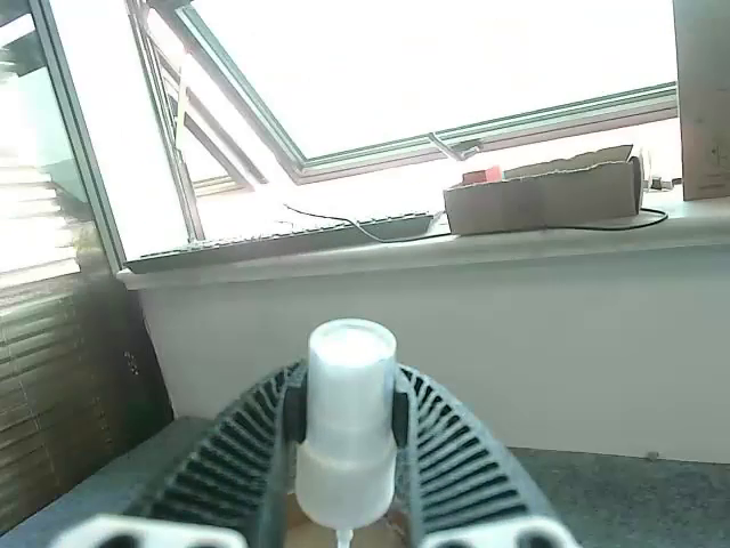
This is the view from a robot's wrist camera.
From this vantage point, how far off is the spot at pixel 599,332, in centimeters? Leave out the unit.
52.3
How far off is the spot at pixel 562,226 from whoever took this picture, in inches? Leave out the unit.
19.1
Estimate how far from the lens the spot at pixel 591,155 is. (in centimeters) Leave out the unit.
51.4
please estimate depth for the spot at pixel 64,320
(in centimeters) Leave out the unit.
74.0
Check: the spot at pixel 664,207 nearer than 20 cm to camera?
no
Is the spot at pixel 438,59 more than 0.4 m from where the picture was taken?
yes
